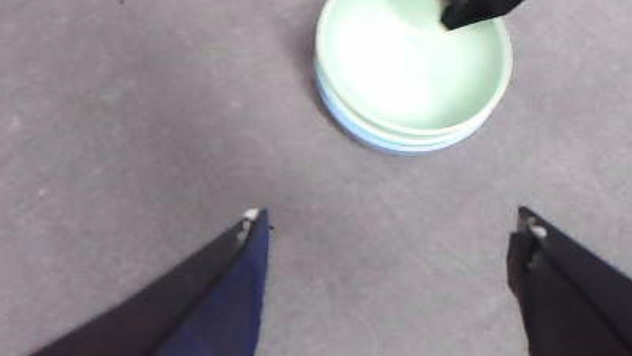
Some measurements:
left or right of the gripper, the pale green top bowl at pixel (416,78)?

right

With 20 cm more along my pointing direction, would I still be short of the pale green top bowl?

yes

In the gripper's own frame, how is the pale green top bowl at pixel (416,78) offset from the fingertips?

right by 2.0 cm, down by 12.0 cm and forward by 42.1 cm

